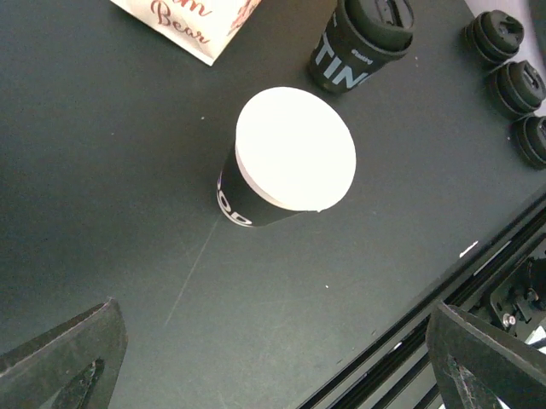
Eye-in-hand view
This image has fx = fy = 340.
wrist-cam fingertip alignment to the white-topped cup near x=294, y=149	1.1 centimetres to the right / 1.0 centimetres up
gripper advance to level with the white-topped cup near x=294, y=149	14.4 centimetres
